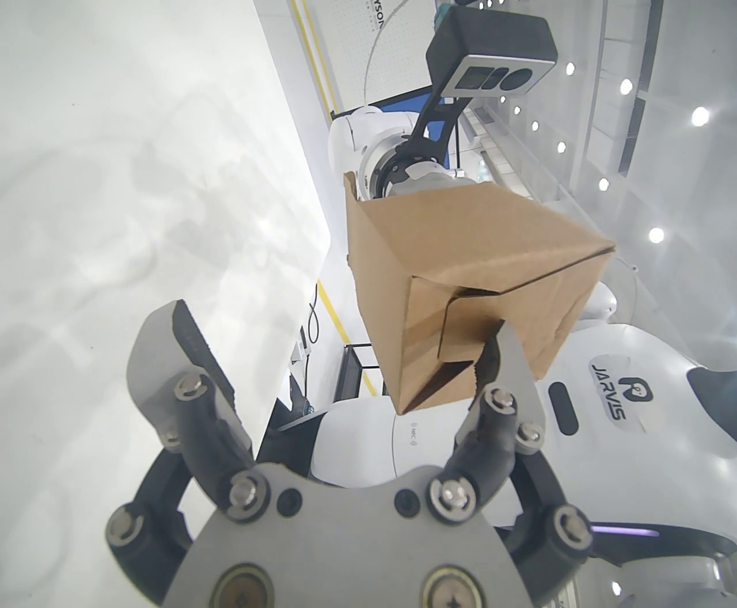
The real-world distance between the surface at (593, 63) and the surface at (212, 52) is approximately 581.8 cm.
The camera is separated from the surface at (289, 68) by 196.1 cm.
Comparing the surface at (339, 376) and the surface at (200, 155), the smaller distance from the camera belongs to the surface at (200, 155).
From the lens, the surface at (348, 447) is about 52.0 cm away.
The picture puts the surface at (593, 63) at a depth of 352.1 cm.
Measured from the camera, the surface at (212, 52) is 34.1 cm away.
